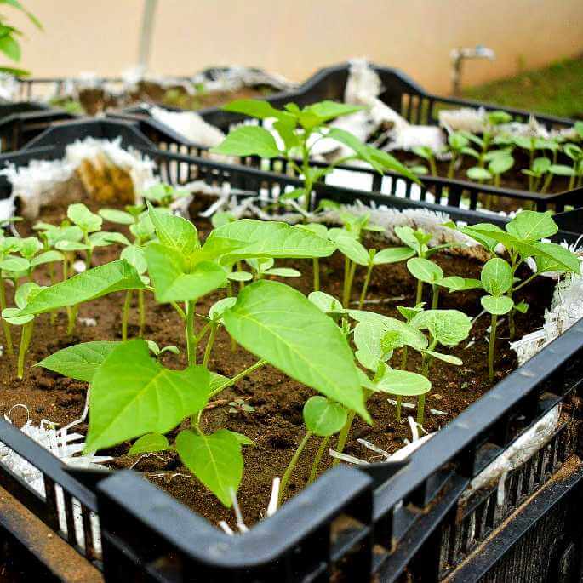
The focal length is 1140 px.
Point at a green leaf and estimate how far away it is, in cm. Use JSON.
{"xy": [296, 340], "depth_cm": 54.4}
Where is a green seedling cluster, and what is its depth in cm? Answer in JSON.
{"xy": [300, 140], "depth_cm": 92.4}
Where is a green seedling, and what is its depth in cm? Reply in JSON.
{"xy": [193, 385], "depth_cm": 57.5}
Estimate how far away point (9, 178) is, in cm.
103.4
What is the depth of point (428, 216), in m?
0.841
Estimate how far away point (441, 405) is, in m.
0.746
